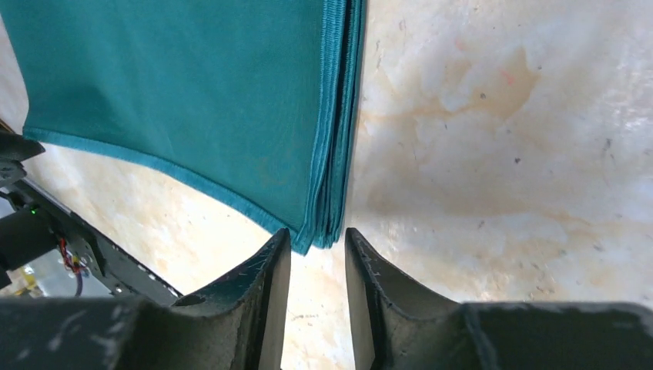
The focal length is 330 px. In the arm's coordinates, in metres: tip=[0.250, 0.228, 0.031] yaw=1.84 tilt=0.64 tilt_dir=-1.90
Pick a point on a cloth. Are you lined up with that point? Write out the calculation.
Cloth: at (200, 89)
Going straight down, the gripper lands at: (333, 218)
Error right in the picture ≈ -0.079 m
Error up in the picture ≈ 0.051 m
Picture right, in the arm's axes = (cos(yaw), sin(yaw)) = (cos(1.84), sin(1.84)) = (-0.266, 0.964)
Picture up, in the arm's axes = (-sin(yaw), cos(yaw)) = (-0.964, -0.266)
Move = error right · picture right + error up · picture up = -0.079 · (-0.266, 0.964) + 0.051 · (-0.964, -0.266) = (-0.028, -0.090) m
Goal = tip + move = (0.250, 0.228) + (-0.028, -0.090) = (0.222, 0.138) m
Distance to move = √((-0.028)² + (-0.090)²) = 0.094 m
Lined up (within 0.02 m)? 0.094 ≥ 0.02, so no
